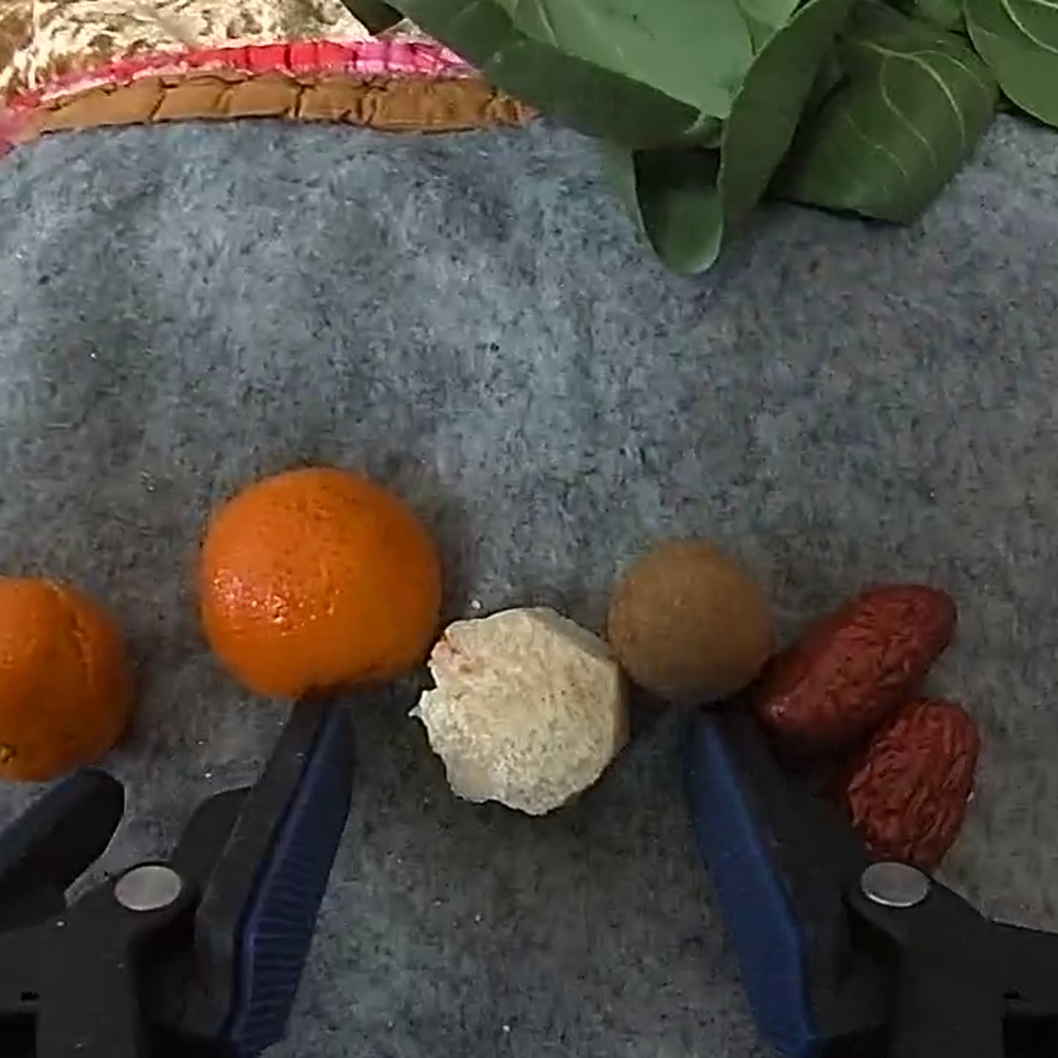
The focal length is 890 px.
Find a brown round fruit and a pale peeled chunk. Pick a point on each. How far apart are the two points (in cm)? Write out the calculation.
Brown round fruit: pixel (689, 620), depth ≈ 10.6 cm
Pale peeled chunk: pixel (521, 725), depth ≈ 11.0 cm
Gap in the image plane ≈ 2.5 cm
Depth gap = 11.0 - 10.6 = 0.4 cm
Straight-line distance = sqrt(gap in the image plane^2 + depth gap^2) = sqrt(2.5^2 + 0.4^2) = 2.5 cm
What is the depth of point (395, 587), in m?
0.118
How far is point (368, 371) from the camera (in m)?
0.147
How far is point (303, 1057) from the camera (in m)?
0.110
